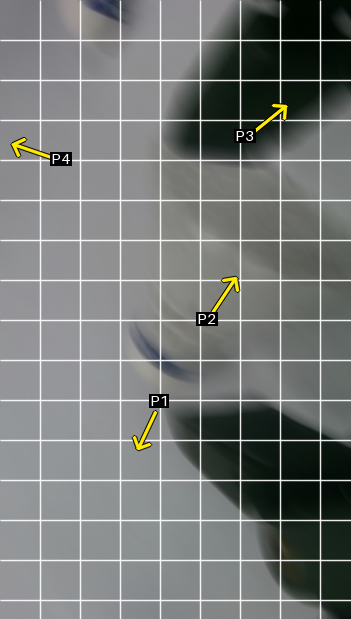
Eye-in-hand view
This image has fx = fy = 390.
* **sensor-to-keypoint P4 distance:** 11 inches
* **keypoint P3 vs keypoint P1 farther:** keypoint P1
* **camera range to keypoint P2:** 3 inches
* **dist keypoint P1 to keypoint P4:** 9 inches
